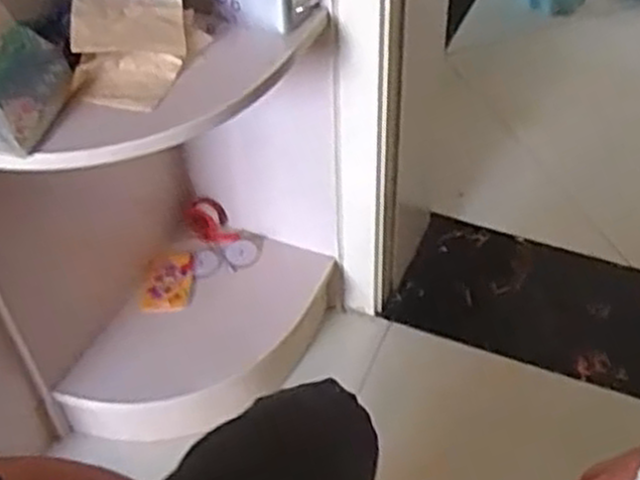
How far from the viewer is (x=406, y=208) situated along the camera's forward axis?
4.731 feet

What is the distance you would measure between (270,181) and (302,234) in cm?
10.9

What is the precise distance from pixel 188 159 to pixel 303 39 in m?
0.396

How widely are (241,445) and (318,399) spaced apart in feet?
0.238

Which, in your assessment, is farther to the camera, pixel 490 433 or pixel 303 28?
pixel 490 433

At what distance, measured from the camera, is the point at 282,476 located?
64.9cm

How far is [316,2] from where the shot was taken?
0.884 meters

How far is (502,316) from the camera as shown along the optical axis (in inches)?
52.23

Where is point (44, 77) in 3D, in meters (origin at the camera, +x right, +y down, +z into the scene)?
(-0.281, -0.167, 0.814)

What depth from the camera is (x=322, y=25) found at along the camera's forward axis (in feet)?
3.019

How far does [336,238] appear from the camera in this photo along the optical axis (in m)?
1.278

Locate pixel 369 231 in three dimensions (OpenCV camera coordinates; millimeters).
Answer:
(79, -14, 1262)

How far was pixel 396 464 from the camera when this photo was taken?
3.588 ft

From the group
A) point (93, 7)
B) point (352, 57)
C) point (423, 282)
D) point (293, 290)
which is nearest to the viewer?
point (93, 7)

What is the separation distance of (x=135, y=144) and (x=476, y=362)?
65.6 cm

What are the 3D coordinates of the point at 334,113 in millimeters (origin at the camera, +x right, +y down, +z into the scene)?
(20, -182, 1131)

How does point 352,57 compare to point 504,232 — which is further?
point 504,232

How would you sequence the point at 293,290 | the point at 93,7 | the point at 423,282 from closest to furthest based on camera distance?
1. the point at 93,7
2. the point at 293,290
3. the point at 423,282

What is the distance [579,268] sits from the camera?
1.333 metres

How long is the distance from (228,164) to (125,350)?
316 mm

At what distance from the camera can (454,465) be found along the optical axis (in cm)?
108.0

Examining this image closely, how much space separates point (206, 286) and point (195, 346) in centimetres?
11.5

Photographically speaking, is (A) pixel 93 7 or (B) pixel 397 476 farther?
(B) pixel 397 476
